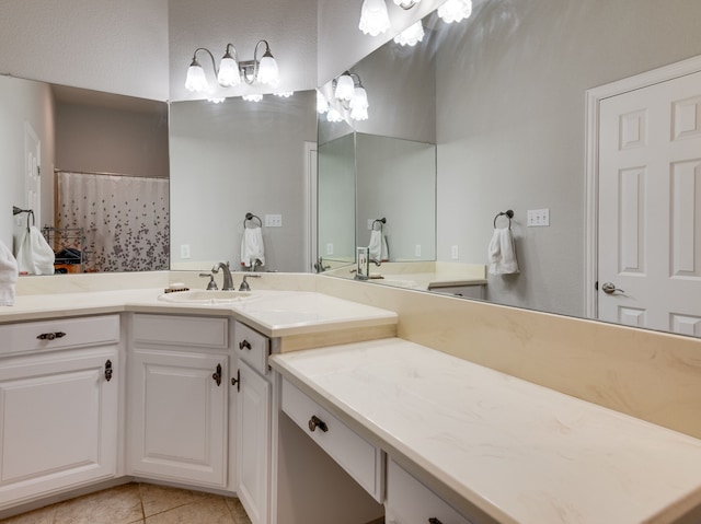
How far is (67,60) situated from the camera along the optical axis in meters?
2.15

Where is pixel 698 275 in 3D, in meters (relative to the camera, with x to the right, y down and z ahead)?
(0.65, 0.02, 0.75)

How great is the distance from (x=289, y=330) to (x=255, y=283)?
1119 mm

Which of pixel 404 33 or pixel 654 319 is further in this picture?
pixel 404 33

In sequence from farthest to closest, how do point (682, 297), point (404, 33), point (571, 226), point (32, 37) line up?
point (32, 37) → point (404, 33) → point (571, 226) → point (682, 297)

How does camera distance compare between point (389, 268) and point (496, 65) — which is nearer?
point (496, 65)

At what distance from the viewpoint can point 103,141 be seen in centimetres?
223

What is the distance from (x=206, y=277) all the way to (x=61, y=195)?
855mm

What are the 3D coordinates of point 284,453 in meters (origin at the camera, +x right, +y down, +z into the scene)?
(-0.21, 0.62, 1.29)

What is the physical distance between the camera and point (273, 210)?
2.36 meters

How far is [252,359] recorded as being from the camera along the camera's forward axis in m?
1.45

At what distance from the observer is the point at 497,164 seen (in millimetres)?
1156

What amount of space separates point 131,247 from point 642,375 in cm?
238

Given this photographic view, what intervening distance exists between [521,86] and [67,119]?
2277mm

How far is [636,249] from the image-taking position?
0.83 meters

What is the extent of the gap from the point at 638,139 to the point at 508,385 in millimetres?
614

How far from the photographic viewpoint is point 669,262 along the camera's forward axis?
0.78m

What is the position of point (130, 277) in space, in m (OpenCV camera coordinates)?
(-1.24, 0.09, 2.26)

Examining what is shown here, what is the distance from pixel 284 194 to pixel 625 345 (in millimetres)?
1885

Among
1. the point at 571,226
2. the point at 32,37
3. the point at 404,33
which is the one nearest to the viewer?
the point at 571,226

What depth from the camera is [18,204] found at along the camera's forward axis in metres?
2.02

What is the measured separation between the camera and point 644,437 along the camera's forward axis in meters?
0.73

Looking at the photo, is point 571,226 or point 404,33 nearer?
point 571,226
